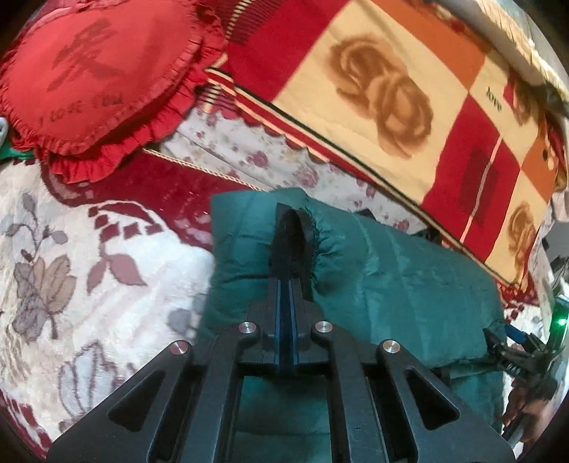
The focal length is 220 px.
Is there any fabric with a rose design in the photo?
Yes, a patchwork-style fabric at the top has large roses on it.
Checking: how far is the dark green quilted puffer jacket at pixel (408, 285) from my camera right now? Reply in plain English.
About 16 cm.
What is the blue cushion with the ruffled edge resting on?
The cushion with the ruffled edge is red, not blue, and it rests on a floral-patterned cover.
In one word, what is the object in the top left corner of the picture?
Cushion
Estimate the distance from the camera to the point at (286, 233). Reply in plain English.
About 15 cm.
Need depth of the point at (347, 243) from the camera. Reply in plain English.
Somewhere near 17 cm.
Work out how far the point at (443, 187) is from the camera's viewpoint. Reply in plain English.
Maybe 29 cm.
